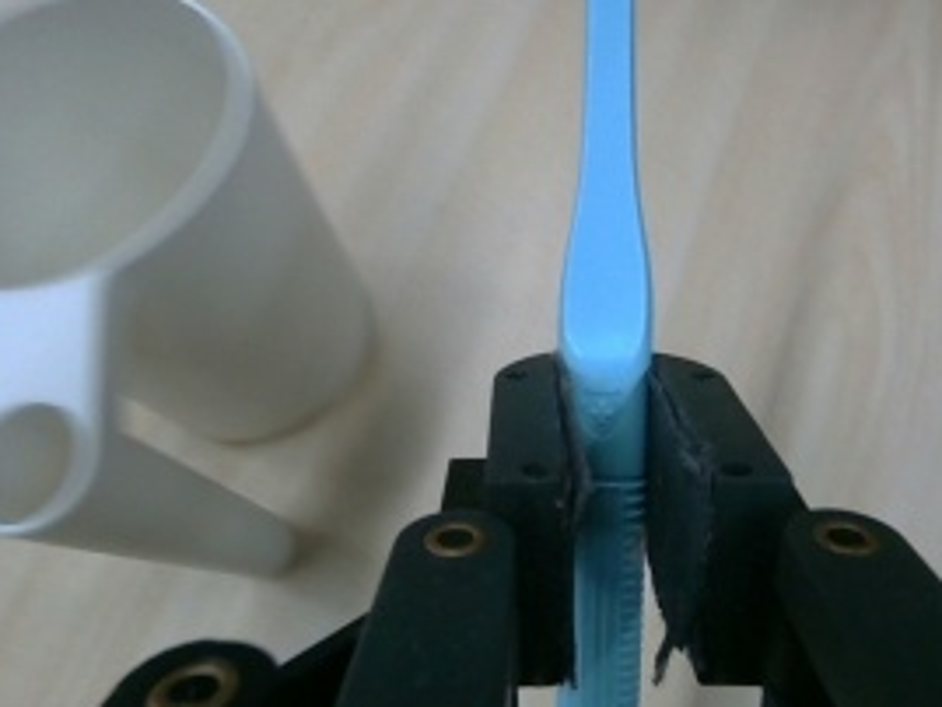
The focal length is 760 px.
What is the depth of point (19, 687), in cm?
20.0
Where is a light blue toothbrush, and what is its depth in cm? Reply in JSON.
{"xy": [604, 278], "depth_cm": 9.3}
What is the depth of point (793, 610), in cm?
6.5
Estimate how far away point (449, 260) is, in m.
0.238
